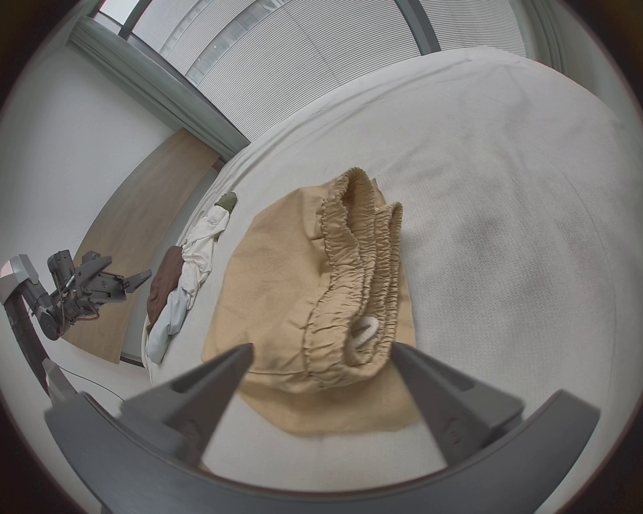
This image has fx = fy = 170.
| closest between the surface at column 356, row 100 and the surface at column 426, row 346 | surface at column 426, row 346 |
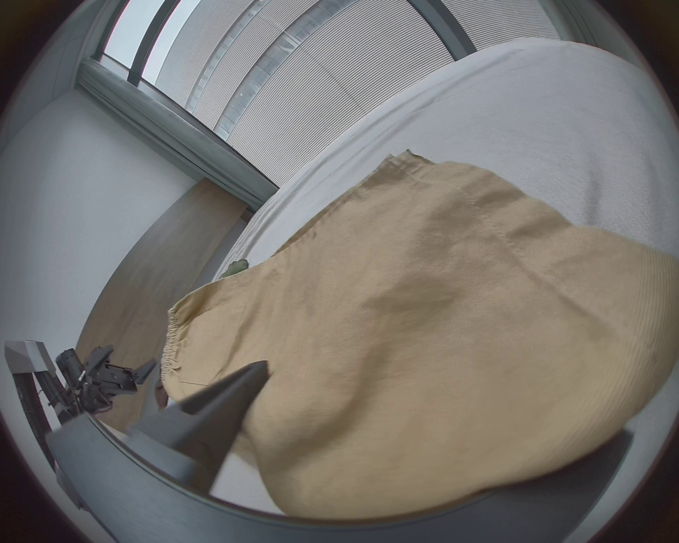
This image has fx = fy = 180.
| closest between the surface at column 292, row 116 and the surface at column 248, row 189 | surface at column 292, row 116 |
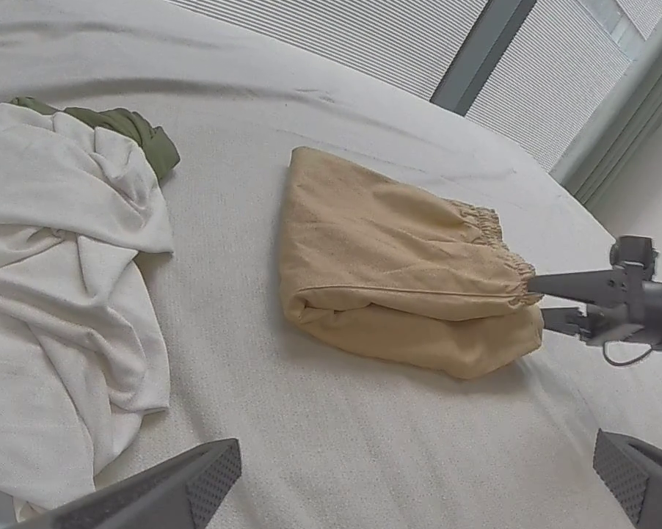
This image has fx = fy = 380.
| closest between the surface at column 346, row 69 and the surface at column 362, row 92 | surface at column 362, row 92 |
